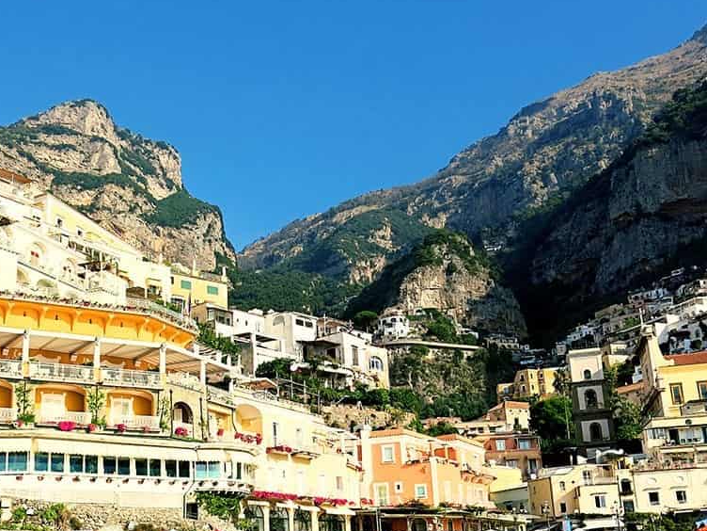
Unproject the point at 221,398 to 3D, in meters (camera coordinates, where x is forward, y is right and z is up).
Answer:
(48.68, -7.22, -7.28)

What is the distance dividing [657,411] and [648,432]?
6.38m

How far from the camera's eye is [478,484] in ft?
234

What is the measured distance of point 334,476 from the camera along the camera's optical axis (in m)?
55.9

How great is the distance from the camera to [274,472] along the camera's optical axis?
1922 inches

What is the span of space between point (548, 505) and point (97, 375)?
129ft

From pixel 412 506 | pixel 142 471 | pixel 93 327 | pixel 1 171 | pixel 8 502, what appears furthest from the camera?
pixel 1 171

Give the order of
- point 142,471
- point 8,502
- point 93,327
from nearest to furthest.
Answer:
point 8,502 → point 142,471 → point 93,327

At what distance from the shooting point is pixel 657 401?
76882mm

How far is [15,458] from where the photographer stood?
3577cm

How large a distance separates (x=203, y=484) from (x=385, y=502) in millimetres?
23643

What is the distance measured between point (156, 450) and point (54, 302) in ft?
33.8

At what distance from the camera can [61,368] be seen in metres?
42.2

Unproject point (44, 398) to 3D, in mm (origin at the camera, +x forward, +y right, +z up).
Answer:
(41557, -14453, -6232)

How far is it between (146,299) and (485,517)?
2870cm

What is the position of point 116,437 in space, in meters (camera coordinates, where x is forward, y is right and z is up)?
(38.68, -10.34, -7.48)

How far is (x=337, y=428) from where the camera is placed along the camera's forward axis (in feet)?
220

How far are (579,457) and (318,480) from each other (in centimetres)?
3228

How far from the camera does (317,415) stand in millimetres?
68858

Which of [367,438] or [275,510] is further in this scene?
[367,438]

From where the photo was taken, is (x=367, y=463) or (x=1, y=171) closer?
(x=367, y=463)

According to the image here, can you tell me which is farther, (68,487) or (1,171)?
(1,171)

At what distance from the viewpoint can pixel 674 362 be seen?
76.6m
